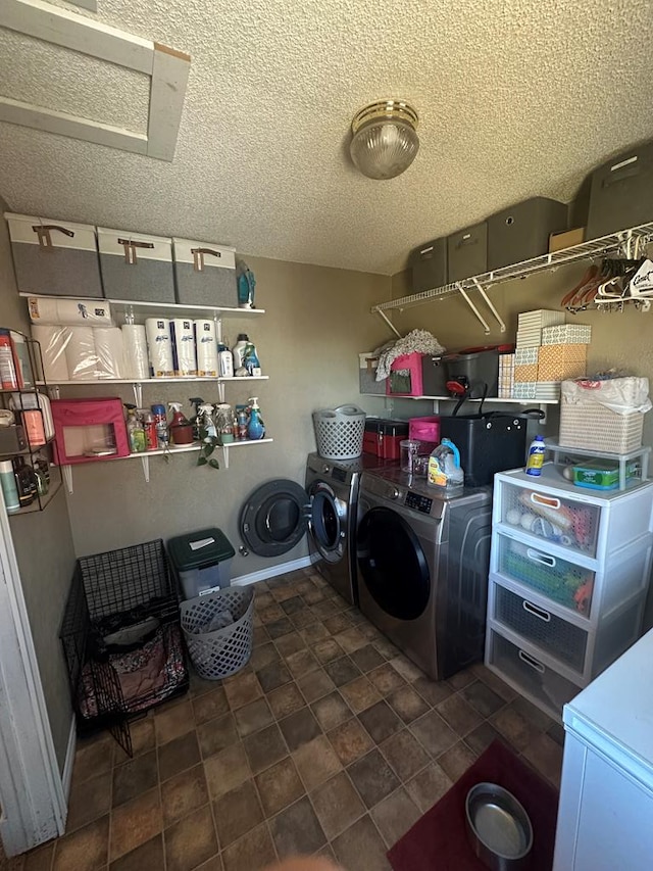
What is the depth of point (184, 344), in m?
1.934
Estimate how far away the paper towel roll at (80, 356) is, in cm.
170.0
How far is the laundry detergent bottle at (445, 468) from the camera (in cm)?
172.1
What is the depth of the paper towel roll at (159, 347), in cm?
187.2
